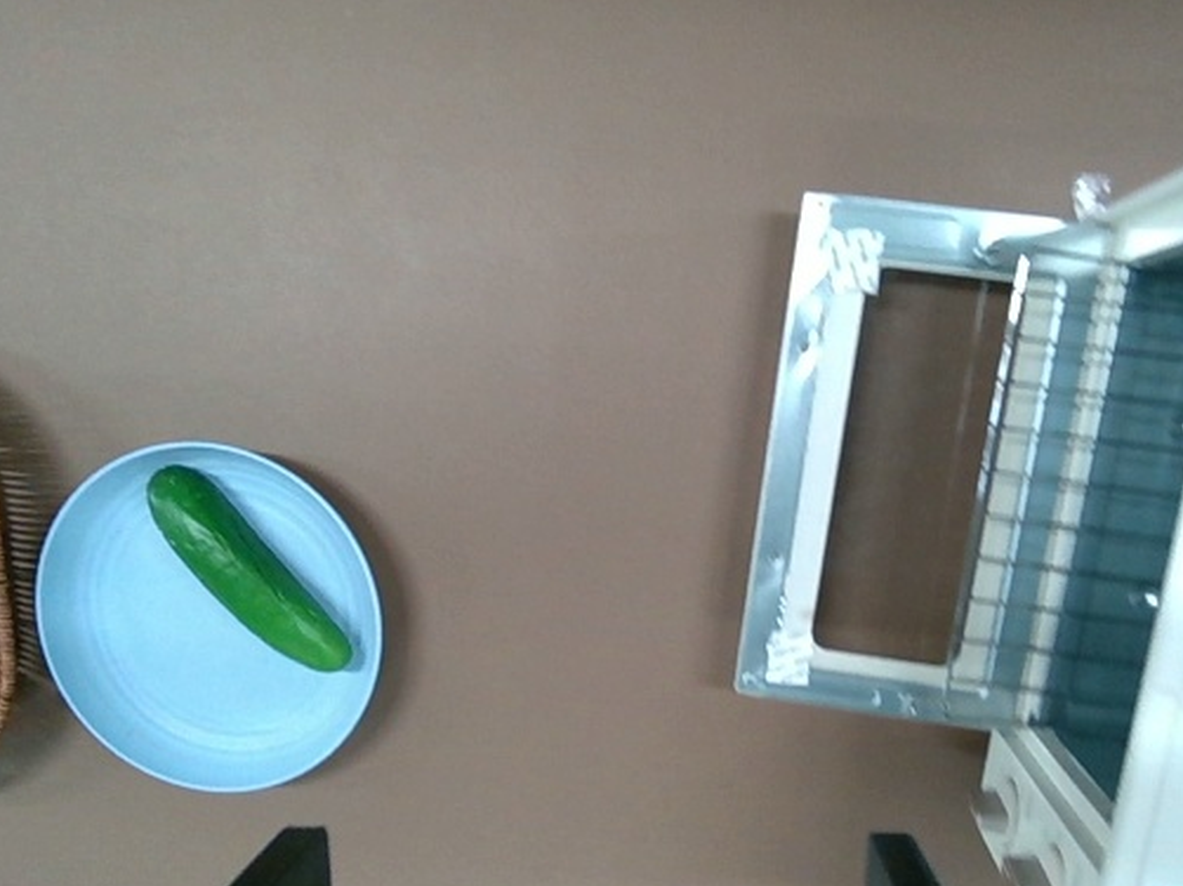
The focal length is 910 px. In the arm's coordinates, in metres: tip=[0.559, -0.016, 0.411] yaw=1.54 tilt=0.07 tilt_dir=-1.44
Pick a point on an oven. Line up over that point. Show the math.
Oven: at (1089, 514)
Where the gripper would land: (704, 514)
Error right in the image ≈ 0.213 m
Error up in the image ≈ 0.005 m
Image right, in the arm's axes = (cos(yaw), sin(yaw)) = (cos(1.54), sin(1.54)) = (0.031, 1.000)
Image up, in the arm's axes = (-sin(yaw), cos(yaw)) = (-1.000, 0.031)
Move = error right × image right + error up × image up = 0.213 × (0.031, 1.000) + 0.005 × (-1.000, 0.031) = (0.002, 0.213) m
New position = tip + move = (0.559, -0.016) + (0.002, 0.213) = (0.561, 0.197) m
Length of the move = √(0.002² + 0.213²) = 0.213 m
Already lined up (within 0.02 m)? 0.213 ≥ 0.02, so no
